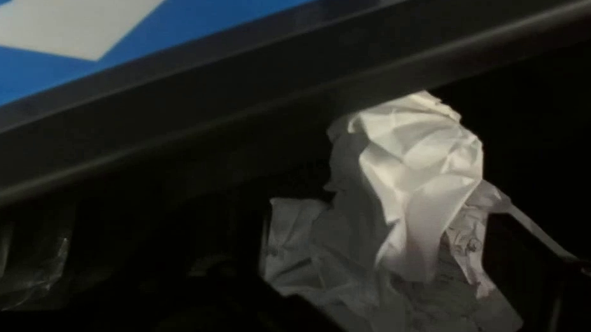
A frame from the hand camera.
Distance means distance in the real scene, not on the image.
| spatial distance the point at x=8, y=116 to the point at x=399, y=151 | 11.0 cm. |
| depth to the point at x=167, y=138 | 11.3 cm. |
| the point at x=363, y=156 distance to camera | 14.4 cm. |
| farther item, the point at x=23, y=236 vs the point at x=246, y=76 | The point at x=23, y=236. |
| distance from the point at x=167, y=138 to the point at x=23, y=236 | 22.0 cm. |
